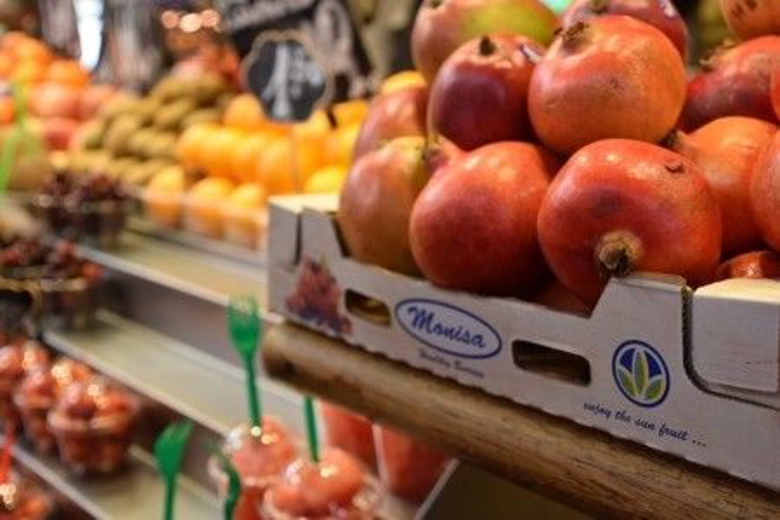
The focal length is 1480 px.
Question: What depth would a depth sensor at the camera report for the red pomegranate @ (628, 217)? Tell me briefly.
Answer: About 0.86 metres.

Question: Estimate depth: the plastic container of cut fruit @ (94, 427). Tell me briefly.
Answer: Close to 1.57 metres.

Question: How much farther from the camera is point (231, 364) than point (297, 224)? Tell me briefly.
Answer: 0.59 metres behind.

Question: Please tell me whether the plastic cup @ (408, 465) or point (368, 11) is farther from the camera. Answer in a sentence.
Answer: Point (368, 11) is the farther one.

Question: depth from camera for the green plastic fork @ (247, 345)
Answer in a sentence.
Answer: It's 1.19 metres away.

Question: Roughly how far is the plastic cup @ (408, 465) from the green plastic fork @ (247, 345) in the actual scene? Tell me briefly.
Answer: 0.17 metres

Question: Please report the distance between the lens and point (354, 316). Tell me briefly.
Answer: 1.02 metres.

